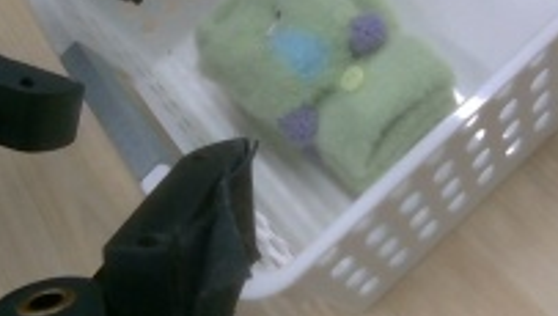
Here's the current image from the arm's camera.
Tell me whether the spot at <34, 144> is closer to the camera than the folded pale-green fleece cloth near <333, 78>. Answer in JSON.

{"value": true}

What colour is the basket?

The basket is white.

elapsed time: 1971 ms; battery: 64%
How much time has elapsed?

The elapsed time is 1971 ms.

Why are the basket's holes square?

They aren't square; the holes in its side are rounded ovals.

Of the spot at <50, 185> and the spot at <465, 248>, which is a longer way from the camera? Answer in JSON.

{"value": "spot at <50, 185>"}

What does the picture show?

A dark gripper reaches toward a white plastic basket holding a fuzzy pale green item with purple and blue patches, on a light wood-look surface.

